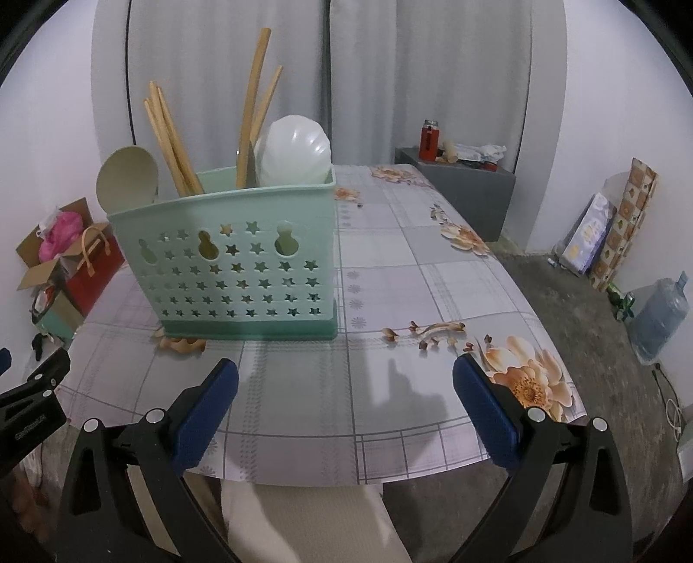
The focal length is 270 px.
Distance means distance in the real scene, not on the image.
**Question:** Find the distance between the spot at (488, 363) and the spot at (218, 241).
**Answer:** Measured point to point, the spot at (488, 363) and the spot at (218, 241) are 0.241 metres apart.

**Question:** Not the pixel distance, the real one: how far is the spot at (466, 180) from the spot at (396, 153)?
**Answer:** The spot at (466, 180) and the spot at (396, 153) sit about 0.380 metres from each other.

**Question:** What's the z-distance of the spot at (396, 153) from the camera?
**Answer:** Measured from the camera, the spot at (396, 153) is 1.205 metres away.

**Question:** What's the length of the vector from the spot at (343, 135) to the spot at (333, 396)?
**Answer:** Measured in 3D, the distance from the spot at (343, 135) to the spot at (333, 396) is 1.047 metres.

**Question:** Which is the far one, the spot at (466, 180) or the spot at (195, 443)?
**Answer:** Of the spot at (466, 180) and the spot at (195, 443), the more remote from the camera is the spot at (466, 180).

**Question:** Compute the depth of the spot at (218, 241) in camera coordinates.
**Answer:** The camera's distance to the spot at (218, 241) comes out to 0.168 metres.

**Question:** Out of the spot at (343, 135) and the spot at (488, 363), which is closer in?
**Answer:** Of the spot at (343, 135) and the spot at (488, 363), the lower depth value goes to the spot at (488, 363).

**Question:** Compute the depth of the spot at (333, 396) in camera coordinates.
**Answer:** From the lens, the spot at (333, 396) is about 0.198 metres away.

